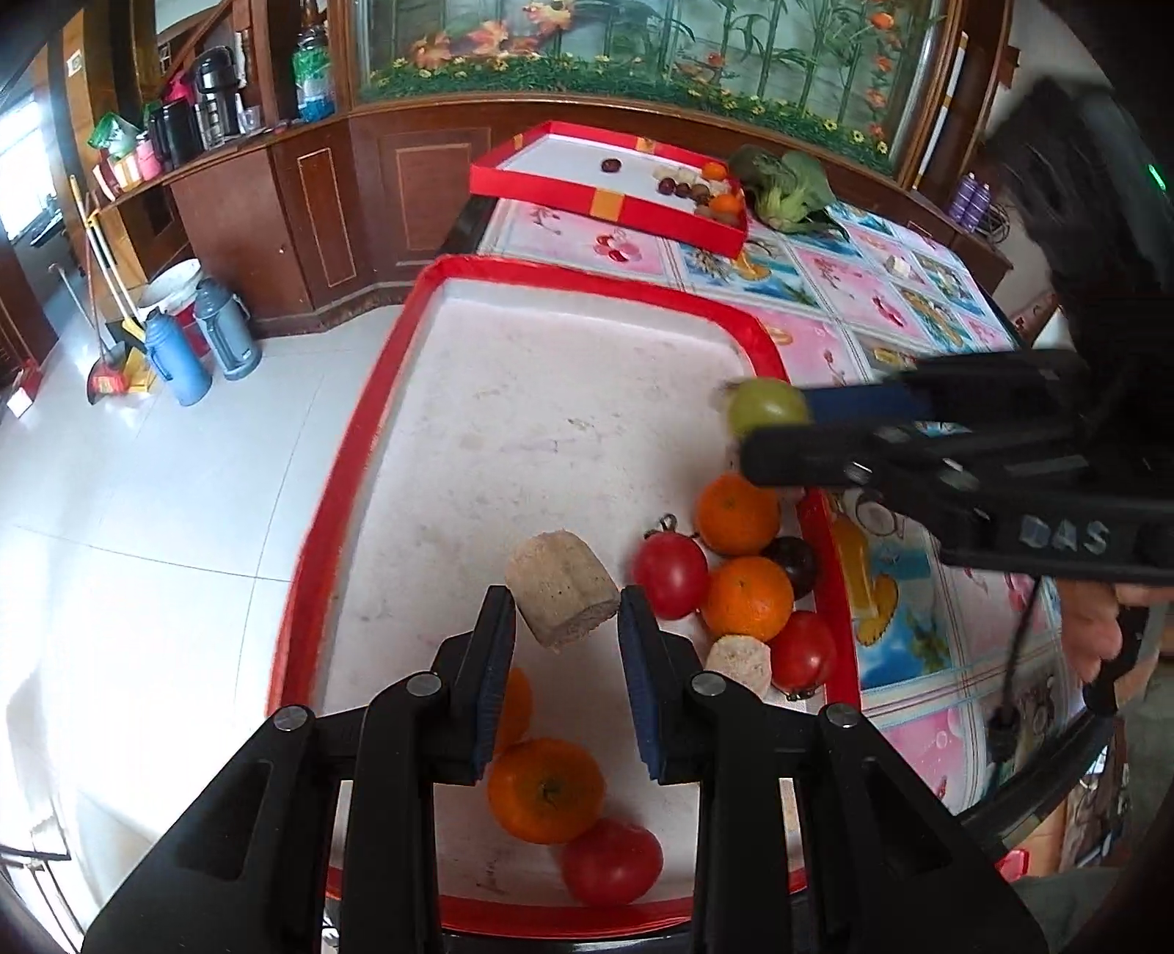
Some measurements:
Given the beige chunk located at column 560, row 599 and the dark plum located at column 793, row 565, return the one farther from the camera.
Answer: the dark plum
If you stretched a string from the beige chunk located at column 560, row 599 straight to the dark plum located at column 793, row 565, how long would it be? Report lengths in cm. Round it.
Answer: 11 cm
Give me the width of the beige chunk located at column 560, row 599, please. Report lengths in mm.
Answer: 24 mm
